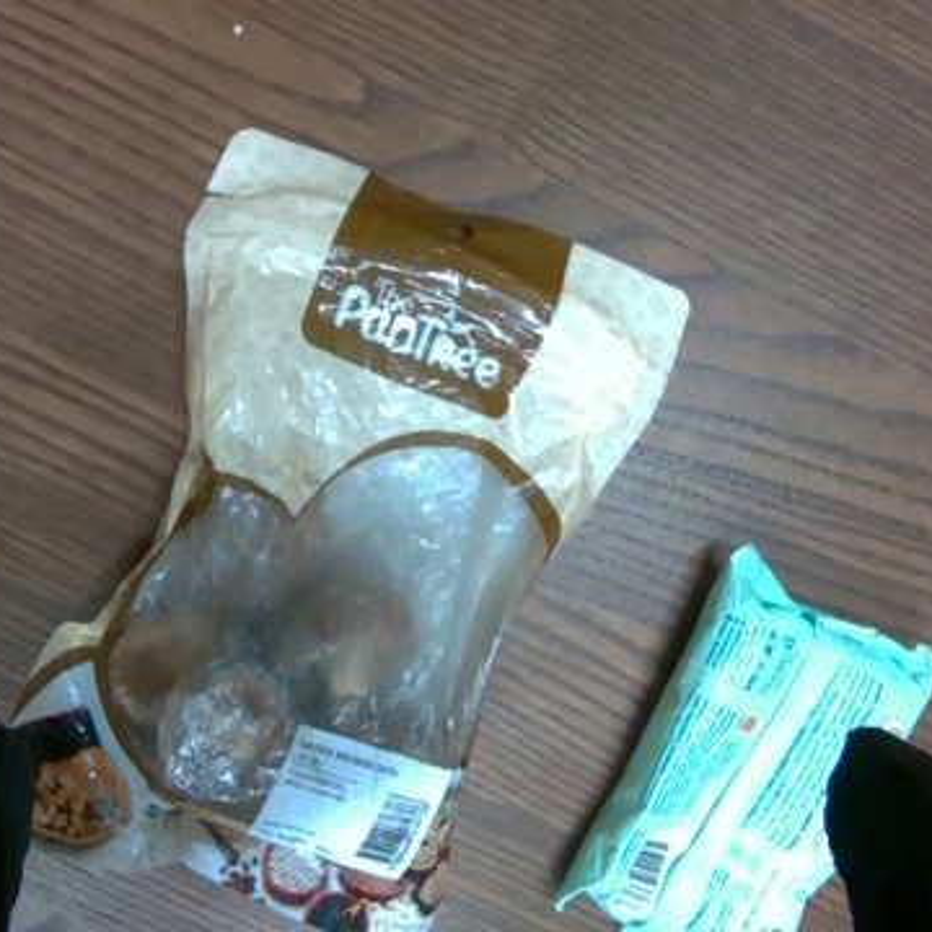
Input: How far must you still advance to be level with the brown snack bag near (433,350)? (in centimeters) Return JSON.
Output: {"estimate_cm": 17.2}
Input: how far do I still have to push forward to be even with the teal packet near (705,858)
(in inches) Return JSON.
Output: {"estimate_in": 4.4}
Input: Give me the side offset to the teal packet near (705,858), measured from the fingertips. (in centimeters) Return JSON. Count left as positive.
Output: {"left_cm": -8.9}
